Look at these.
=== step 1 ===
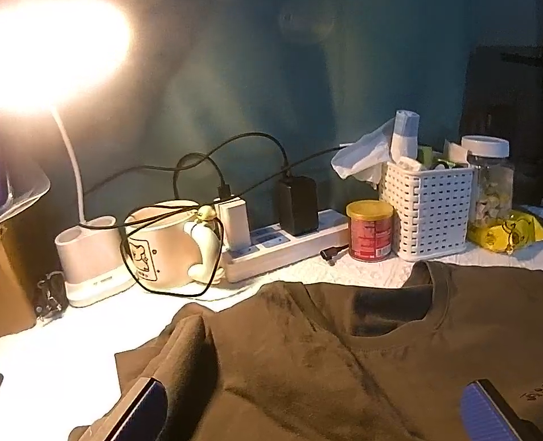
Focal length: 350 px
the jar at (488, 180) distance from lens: 37.4 centimeters.
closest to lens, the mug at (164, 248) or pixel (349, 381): Pixel (349, 381).
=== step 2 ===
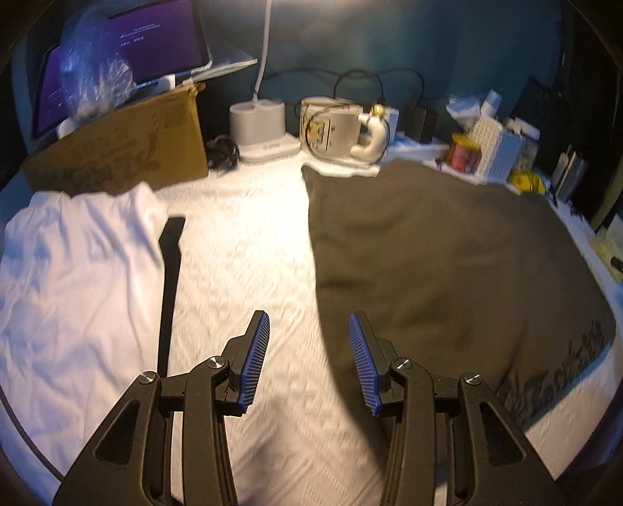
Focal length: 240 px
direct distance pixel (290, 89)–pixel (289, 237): 27.9 centimeters.
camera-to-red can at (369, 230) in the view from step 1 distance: 39.5 centimeters.
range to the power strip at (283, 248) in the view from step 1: 41.7 centimeters.
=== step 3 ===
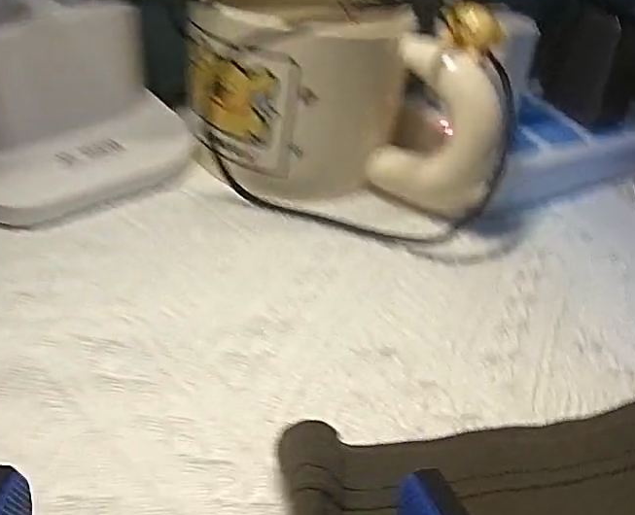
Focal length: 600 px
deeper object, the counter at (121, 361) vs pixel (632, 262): Pixel (632, 262).
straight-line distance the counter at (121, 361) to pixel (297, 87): 12.0 centimeters.
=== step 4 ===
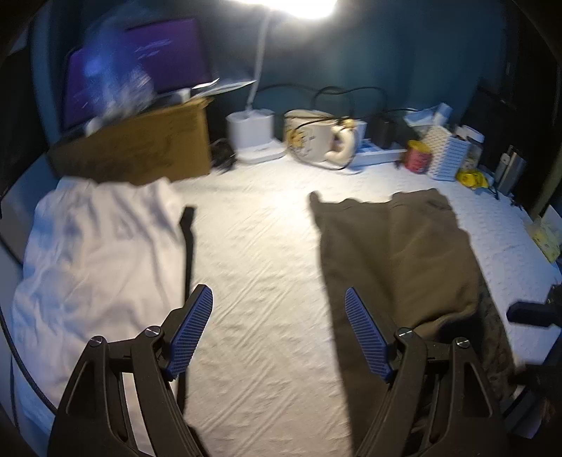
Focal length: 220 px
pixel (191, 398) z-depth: 13.1 centimeters.
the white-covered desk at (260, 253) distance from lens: 24.0 centimeters.
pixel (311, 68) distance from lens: 31.8 centimeters.
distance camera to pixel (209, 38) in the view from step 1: 35.1 centimeters.
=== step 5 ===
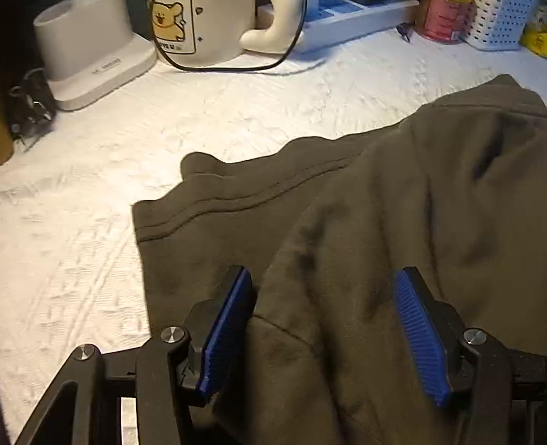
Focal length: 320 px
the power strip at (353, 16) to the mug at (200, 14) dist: 14.1 centimeters.
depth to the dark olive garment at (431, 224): 12.6 centimeters.
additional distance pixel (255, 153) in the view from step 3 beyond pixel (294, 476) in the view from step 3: 9.4 centimeters.
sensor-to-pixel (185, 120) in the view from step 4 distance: 24.9 centimeters.
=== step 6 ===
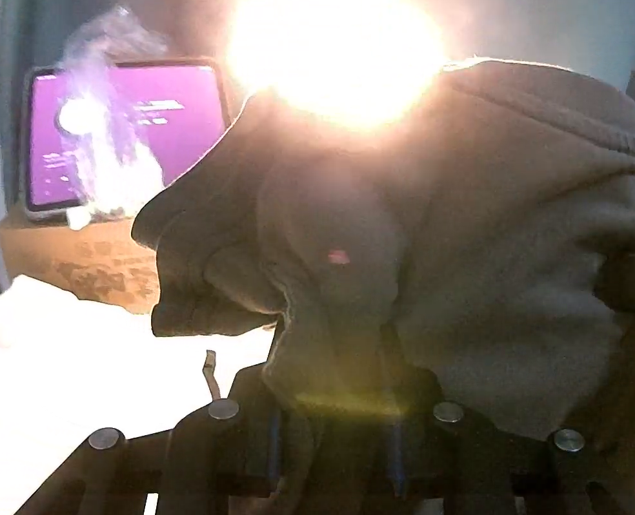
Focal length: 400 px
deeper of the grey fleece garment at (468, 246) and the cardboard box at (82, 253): The cardboard box.
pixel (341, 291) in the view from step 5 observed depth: 11.8 centimeters.
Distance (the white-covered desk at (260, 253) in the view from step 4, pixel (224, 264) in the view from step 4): 4.1 centimeters.
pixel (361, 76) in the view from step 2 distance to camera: 30.0 centimeters.
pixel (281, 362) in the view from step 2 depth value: 15.0 centimeters.
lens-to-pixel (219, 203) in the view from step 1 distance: 41.2 centimeters.
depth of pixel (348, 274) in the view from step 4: 21.9 centimeters.
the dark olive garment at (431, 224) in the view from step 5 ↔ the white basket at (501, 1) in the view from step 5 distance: 29.5 centimeters.
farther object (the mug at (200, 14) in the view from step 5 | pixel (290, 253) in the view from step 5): The mug at (200, 14) in the view from step 5.
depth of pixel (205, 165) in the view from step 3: 26.2 centimeters.
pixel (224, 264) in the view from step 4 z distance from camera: 22.6 centimeters.
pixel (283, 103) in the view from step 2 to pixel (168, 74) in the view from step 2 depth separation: 15.3 centimeters.
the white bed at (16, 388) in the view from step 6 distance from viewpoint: 25.3 centimeters.
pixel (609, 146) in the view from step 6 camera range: 9.5 centimeters.
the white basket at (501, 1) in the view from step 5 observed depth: 20.8 centimeters.
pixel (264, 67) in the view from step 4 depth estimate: 31.1 centimeters.
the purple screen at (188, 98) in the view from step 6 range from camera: 42.8 centimeters.
